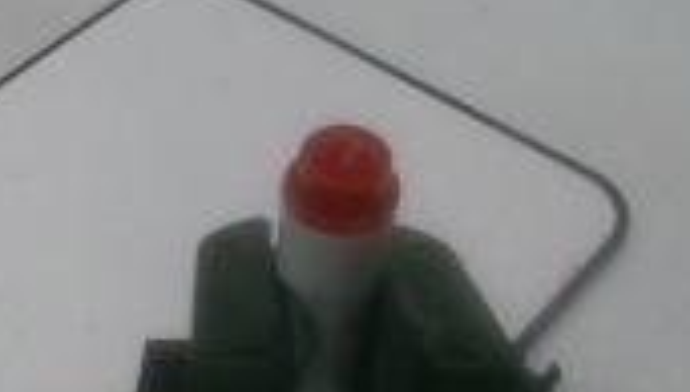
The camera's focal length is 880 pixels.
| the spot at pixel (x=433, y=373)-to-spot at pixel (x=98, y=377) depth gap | 15.2 cm |
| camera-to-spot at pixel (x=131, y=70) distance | 31.2 cm |
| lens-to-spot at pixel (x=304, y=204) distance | 8.8 cm |
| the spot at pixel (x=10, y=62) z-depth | 32.4 cm |
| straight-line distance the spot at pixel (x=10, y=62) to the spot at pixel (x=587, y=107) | 20.7 cm |
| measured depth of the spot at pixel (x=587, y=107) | 29.7 cm |
